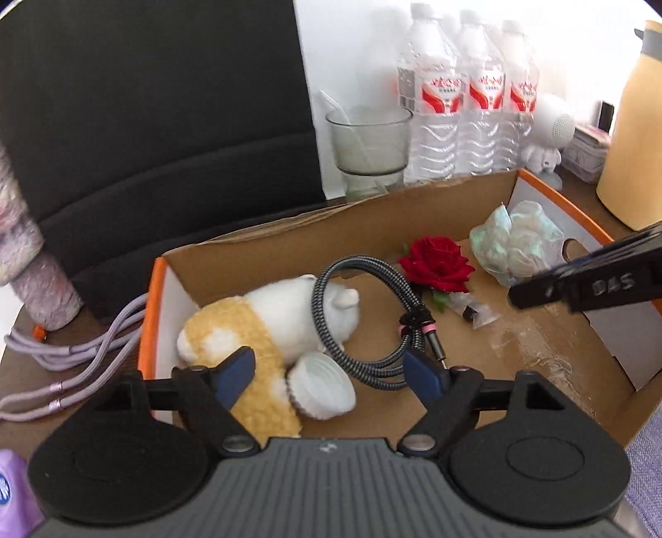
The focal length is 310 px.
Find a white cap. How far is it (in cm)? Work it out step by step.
Pixel: (320, 387)
Edge pixels: (295, 364), (345, 413)
Size in the image = √((345 − 295)² + (413 − 364)²) = 70 px
Physical size ≈ 4.2 cm
Distance = focal length × physical size ÷ size in the image = 310 × 4.2 ÷ 70 = 18.6 cm
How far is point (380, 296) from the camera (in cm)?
24.4
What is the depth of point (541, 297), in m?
0.132
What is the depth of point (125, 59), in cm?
12.9
